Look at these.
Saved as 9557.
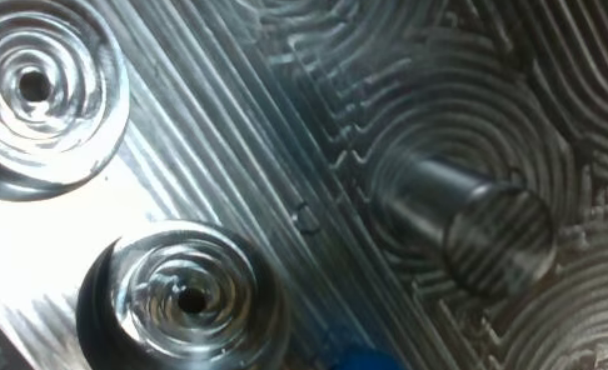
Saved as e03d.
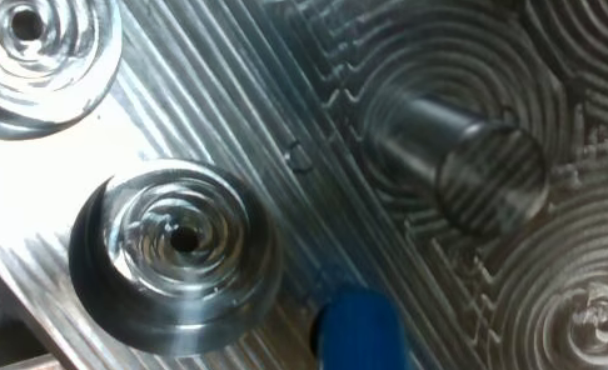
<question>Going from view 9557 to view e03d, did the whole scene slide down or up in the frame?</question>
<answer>Up</answer>
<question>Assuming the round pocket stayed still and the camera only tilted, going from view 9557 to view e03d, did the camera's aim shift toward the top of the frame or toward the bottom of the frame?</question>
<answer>Toward the bottom of the frame</answer>
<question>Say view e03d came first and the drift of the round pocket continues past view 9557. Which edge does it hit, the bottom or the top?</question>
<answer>The bottom</answer>
